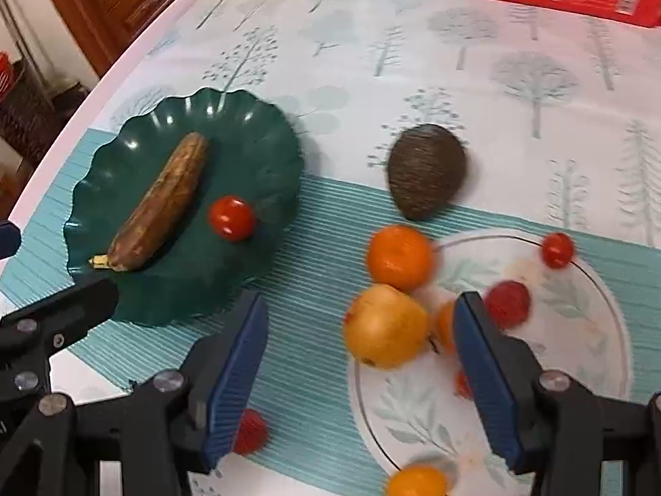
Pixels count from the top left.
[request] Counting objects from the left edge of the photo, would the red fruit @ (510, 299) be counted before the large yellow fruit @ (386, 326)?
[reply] no
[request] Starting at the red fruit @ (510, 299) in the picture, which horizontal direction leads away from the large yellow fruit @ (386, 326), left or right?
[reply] right
